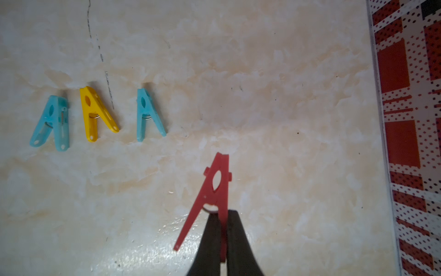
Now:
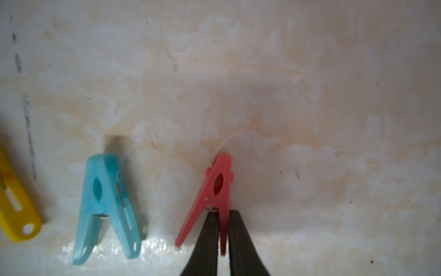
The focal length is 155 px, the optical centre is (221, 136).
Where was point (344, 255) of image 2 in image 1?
[279, 130]
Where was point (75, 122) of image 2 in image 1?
[128, 79]
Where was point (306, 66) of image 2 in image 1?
[234, 32]
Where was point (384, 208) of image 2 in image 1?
[297, 100]
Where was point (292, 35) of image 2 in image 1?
[224, 19]
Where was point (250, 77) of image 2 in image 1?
[206, 44]
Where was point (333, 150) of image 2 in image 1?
[258, 72]
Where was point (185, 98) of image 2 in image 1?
[176, 59]
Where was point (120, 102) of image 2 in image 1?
[146, 66]
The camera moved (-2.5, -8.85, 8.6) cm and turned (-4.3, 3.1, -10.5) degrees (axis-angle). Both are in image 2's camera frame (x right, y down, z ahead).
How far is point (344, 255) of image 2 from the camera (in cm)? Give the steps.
In image 1: (279, 130)
Lens distortion: small, but non-square pixels can throw off triangulation
Depth by eye ~ 11.1 cm
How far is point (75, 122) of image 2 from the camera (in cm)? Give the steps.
In image 1: (128, 79)
Lens distortion: small
Corrected for the turn = (128, 79) rotated by (4.3, -3.1, 10.5) degrees = (127, 45)
Disparity in y = 45 - 122 = -77 px
Pixels from centre = 45 - 136 = -91 px
Depth = (focal length * move down - pixels from centre * move ahead) / disparity = (155 * (-8.85) - (-91) * 8.6) / (-77) = (-1371.75 - (-782.6)) / (-77) = -589.15 / (-77) = 7.7 cm
